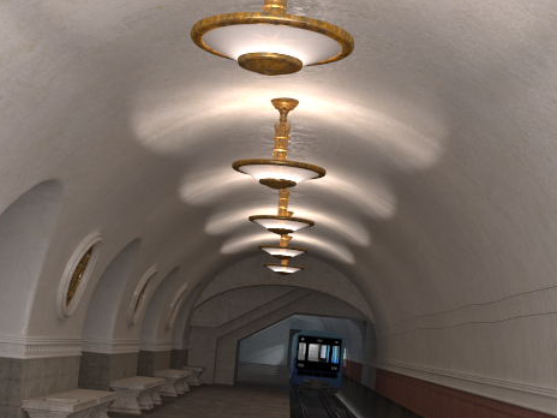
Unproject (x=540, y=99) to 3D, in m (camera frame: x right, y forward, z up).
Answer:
(1.86, 7.81, 0.78)

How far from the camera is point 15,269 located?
11915 millimetres

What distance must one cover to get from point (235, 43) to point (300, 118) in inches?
234

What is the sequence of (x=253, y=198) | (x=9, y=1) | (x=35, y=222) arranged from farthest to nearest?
(x=253, y=198) > (x=35, y=222) > (x=9, y=1)

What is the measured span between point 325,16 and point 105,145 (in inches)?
134

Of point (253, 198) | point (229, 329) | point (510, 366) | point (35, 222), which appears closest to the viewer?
point (35, 222)

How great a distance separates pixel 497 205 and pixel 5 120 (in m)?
5.09

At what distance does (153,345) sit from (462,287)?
10579 mm

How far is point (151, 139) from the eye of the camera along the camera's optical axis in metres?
11.9

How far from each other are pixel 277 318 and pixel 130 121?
22510 mm

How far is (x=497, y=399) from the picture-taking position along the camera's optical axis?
1300 cm

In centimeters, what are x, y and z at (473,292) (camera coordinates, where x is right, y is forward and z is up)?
(256, 1422, -111)

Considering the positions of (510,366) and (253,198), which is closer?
(510,366)

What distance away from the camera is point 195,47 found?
9236 mm

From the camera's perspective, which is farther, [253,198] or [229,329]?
[229,329]

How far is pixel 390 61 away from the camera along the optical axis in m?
9.21

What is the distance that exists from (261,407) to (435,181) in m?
11.4

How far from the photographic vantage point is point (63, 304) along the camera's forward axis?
1323 centimetres

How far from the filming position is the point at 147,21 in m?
8.21

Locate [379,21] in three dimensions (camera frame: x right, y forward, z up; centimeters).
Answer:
(77, 829, 143)

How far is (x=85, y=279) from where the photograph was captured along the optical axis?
1413 cm

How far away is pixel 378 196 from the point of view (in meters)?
15.7
